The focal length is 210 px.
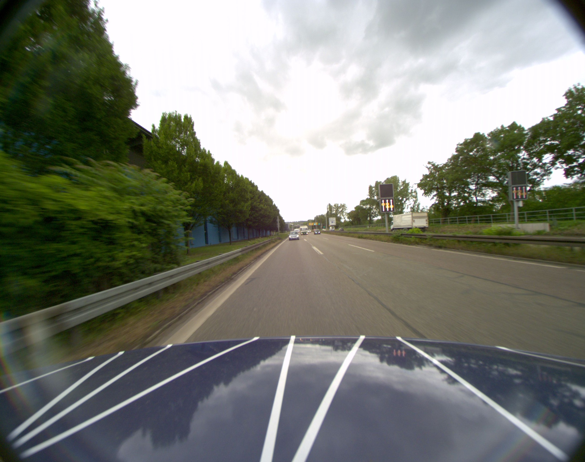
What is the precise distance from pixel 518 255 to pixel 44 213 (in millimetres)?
13632

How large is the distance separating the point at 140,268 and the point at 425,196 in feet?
157

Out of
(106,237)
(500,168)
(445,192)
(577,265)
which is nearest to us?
(106,237)

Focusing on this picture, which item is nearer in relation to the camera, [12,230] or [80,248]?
[12,230]

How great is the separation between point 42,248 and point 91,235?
71 centimetres

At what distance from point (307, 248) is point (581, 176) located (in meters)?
32.1

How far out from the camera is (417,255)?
11524 mm

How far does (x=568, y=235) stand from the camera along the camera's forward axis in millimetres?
17520

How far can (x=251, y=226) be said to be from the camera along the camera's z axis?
145 ft

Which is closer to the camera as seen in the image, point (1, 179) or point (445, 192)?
point (1, 179)

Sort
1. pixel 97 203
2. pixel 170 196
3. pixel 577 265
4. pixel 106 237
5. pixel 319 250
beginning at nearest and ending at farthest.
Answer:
pixel 97 203
pixel 106 237
pixel 170 196
pixel 577 265
pixel 319 250

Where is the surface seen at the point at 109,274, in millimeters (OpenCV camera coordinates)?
(-3490, 783, 3893)

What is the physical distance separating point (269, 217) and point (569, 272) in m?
39.7

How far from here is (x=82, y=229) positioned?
3.23 meters

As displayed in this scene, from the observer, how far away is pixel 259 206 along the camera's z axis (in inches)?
1605

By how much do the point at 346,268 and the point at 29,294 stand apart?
28.5ft

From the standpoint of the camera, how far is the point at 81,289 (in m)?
3.32

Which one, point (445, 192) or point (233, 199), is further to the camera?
point (445, 192)

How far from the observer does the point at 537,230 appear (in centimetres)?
2061

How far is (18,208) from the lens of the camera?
2425 millimetres

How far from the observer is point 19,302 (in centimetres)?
236

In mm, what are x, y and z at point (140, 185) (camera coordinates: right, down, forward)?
(-3337, -1043, 4462)

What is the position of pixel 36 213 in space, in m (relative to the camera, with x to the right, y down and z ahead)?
(-3.19, -0.24, 2.55)
